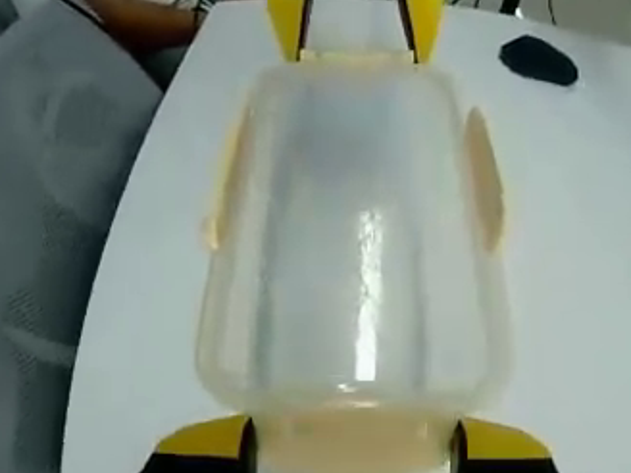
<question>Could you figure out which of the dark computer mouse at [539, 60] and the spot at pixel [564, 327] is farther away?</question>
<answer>the dark computer mouse at [539, 60]</answer>
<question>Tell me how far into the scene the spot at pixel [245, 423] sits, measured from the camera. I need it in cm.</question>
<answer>10.1 cm</answer>
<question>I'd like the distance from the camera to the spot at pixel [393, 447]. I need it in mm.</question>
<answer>108 mm</answer>
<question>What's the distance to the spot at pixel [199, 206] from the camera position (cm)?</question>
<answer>32.6 cm</answer>
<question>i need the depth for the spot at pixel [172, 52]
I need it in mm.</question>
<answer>662 mm</answer>
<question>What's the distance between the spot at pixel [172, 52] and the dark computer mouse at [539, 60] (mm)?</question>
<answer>612 mm</answer>
